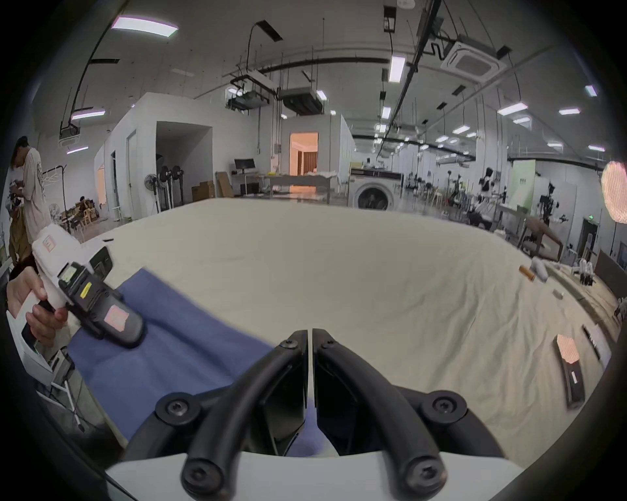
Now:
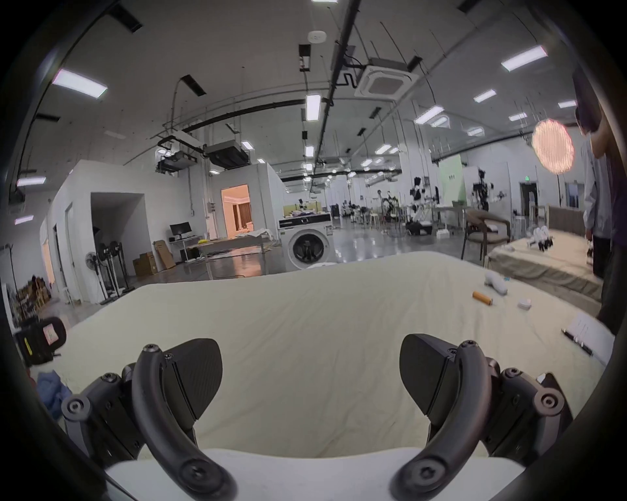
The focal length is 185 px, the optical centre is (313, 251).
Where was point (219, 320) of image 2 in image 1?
[298, 223]
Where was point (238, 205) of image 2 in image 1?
[303, 153]
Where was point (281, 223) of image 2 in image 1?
[352, 171]
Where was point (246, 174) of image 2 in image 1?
[318, 122]
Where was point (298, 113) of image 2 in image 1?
[379, 73]
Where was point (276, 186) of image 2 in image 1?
[346, 140]
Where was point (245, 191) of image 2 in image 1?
[314, 139]
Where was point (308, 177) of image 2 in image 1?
[379, 139]
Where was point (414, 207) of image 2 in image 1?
[480, 198]
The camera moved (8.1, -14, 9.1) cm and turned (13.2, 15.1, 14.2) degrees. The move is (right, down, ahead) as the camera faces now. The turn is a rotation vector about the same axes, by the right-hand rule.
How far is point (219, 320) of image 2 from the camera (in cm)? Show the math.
In image 1: (298, 223)
Lens distortion: too large to triangulate
Estimated depth ≈ 52.8 cm
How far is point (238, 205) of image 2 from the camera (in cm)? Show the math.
In image 1: (303, 153)
Lens distortion: too large to triangulate
Estimated depth ≈ 694.2 cm
